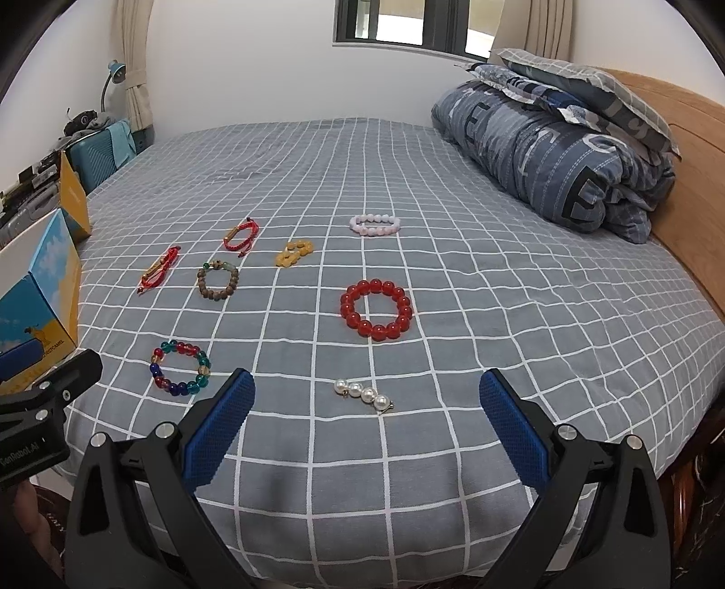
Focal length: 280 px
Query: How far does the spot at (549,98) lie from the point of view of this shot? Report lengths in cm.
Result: 42.2 cm
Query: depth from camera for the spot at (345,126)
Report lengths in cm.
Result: 98.8 cm
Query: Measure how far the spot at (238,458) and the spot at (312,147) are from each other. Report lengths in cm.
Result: 94.0 cm
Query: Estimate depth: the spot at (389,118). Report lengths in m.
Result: 1.066 m
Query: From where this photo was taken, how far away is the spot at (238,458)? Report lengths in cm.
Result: 15.1 cm
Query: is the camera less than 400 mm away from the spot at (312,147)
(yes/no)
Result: no
